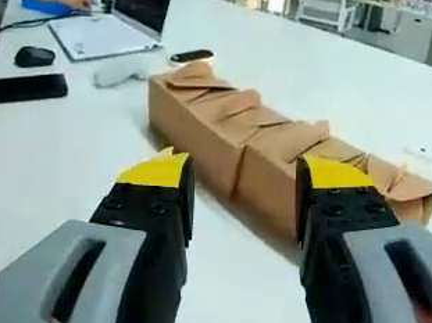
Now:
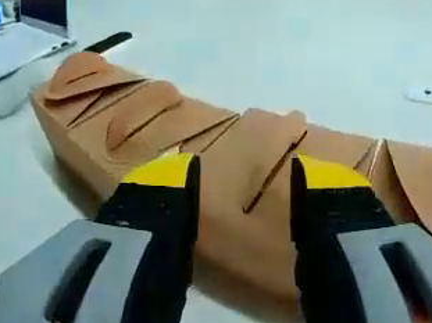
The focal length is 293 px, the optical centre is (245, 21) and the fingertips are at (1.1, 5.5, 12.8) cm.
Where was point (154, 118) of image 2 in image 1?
[245, 110]
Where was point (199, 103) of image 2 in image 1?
[269, 109]
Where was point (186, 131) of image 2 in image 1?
[262, 121]
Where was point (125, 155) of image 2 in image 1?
[225, 127]
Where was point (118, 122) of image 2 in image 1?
[224, 107]
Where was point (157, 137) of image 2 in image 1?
[247, 121]
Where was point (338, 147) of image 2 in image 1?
[336, 151]
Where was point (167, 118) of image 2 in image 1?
[252, 112]
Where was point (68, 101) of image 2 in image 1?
[184, 89]
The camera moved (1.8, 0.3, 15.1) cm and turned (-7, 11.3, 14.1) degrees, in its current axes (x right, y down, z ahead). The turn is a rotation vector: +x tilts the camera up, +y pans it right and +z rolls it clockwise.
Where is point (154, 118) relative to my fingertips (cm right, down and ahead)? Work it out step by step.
Match in image 1: (245, 110)
Lens distortion: too large to triangulate
Depth by eye ≈ 18.6 cm
Right of the camera ≈ -6.2 cm
Down from the camera ≈ 6.7 cm
Offset = (right, down, depth) - fingertips = (-6.2, 6.7, 18.6) - (1.1, 5.5, 12.8) = (-7.3, 1.2, 5.8) cm
If I closed now, would that point be between the fingertips? no
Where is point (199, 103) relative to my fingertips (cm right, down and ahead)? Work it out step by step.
Match in image 1: (269, 109)
Lens distortion: too large to triangulate
Depth by eye ≈ 20.9 cm
Right of the camera ≈ -3.4 cm
Down from the camera ≈ 6.1 cm
Offset = (right, down, depth) - fingertips = (-3.4, 6.1, 20.9) - (1.1, 5.5, 12.8) = (-4.5, 0.6, 8.1) cm
If I closed now, would that point be between the fingertips? no
